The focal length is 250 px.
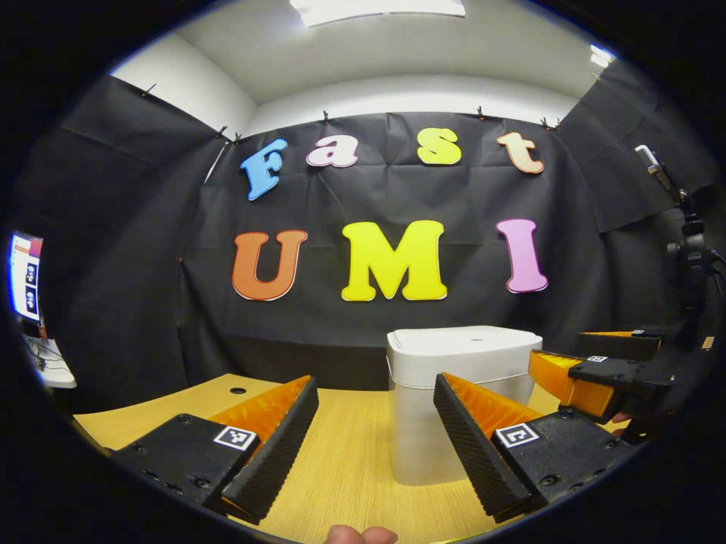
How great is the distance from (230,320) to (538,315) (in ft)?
3.532

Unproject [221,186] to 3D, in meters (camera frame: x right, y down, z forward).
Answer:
(-0.641, -0.441, 0.894)

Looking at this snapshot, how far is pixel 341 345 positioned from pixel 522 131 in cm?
131.7

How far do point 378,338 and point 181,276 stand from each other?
80.0cm

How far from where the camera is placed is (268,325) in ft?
2.470

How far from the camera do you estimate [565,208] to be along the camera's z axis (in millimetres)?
644

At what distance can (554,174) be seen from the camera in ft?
2.222

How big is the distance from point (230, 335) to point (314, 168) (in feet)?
2.632

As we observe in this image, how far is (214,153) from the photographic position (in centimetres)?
90.1

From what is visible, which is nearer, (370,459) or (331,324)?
(370,459)

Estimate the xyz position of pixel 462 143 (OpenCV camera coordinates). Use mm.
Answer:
(425, -645, 857)

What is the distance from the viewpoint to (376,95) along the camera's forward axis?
45.70 inches

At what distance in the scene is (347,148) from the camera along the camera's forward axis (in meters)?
0.898

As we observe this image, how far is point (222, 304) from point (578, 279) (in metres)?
1.279

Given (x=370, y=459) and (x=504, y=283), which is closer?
(x=370, y=459)

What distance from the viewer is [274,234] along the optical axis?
2.801 feet

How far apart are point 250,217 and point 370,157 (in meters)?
0.555

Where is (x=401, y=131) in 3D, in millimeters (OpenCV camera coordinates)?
(158, -714, 896)

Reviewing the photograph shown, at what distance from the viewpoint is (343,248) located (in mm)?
812

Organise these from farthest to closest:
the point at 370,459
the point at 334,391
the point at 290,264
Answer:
the point at 290,264 → the point at 334,391 → the point at 370,459

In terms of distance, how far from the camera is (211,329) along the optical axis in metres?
0.760

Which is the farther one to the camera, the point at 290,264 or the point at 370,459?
the point at 290,264

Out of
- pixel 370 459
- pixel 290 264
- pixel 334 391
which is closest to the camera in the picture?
pixel 370 459
